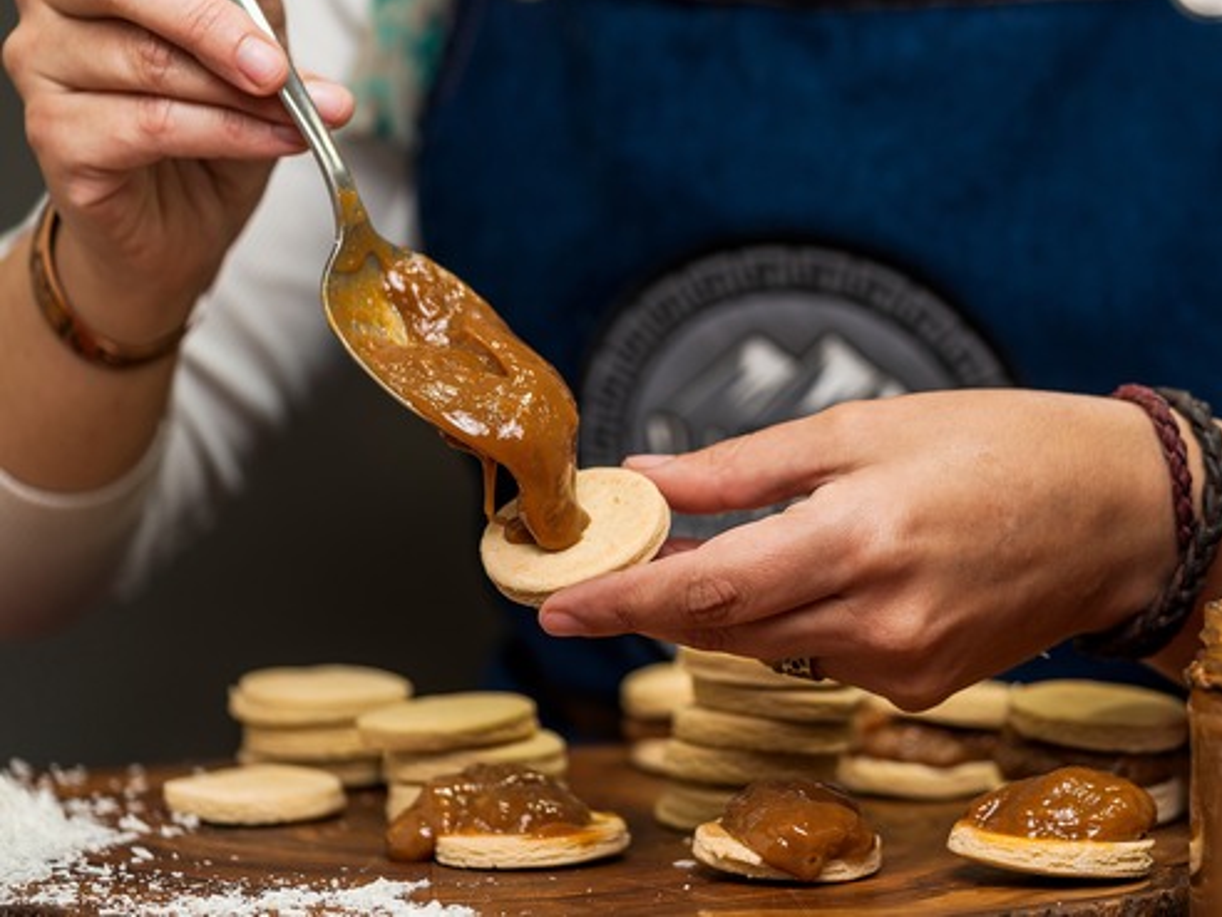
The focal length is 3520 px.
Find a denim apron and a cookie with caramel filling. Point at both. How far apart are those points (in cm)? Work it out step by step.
Denim apron: at (882, 200), depth: about 119.8 cm
Cookie with caramel filling: at (1061, 826), depth: about 89.5 cm
Offset in the image plane: about 18.2 cm
Depth offset = 119.8 - 89.5 = 30.3 cm
Distance = sqrt(offset in the image plane^2 + depth offset^2) = sqrt(18.2^2 + 30.3^2) = 35.3 cm
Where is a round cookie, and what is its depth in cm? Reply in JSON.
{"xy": [1054, 853], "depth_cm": 88.7}
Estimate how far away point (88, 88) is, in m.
1.019
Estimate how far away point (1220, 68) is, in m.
1.195
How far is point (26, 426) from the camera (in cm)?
111.8
